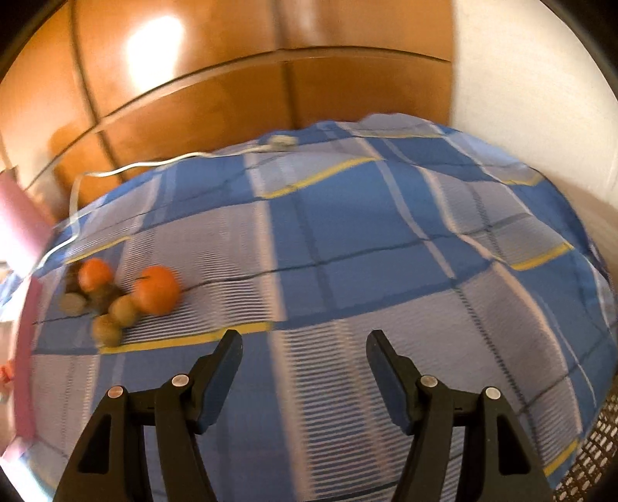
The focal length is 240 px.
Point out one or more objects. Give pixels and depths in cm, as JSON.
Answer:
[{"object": "bed", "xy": [386, 239], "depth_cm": 19.0}]

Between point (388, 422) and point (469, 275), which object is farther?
point (469, 275)

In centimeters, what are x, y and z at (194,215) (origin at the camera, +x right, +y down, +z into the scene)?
(-12.4, -6.2, 24.6)

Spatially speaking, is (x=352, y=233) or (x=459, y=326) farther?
(x=352, y=233)

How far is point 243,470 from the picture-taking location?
8.8 cm

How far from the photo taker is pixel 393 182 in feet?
0.688

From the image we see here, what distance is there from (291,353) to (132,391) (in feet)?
0.400

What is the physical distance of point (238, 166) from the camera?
267 mm

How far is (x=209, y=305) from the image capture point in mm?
165

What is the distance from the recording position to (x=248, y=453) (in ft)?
0.313

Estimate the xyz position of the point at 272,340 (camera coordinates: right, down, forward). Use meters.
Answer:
(-0.019, 0.044, 0.143)

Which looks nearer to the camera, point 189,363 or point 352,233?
point 189,363

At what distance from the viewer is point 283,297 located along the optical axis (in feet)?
0.537

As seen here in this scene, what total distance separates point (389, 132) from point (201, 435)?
1.534 ft

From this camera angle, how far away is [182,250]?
0.212 meters

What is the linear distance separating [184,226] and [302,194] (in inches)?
5.26

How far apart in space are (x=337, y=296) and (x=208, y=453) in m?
0.130

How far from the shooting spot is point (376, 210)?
8.35 inches
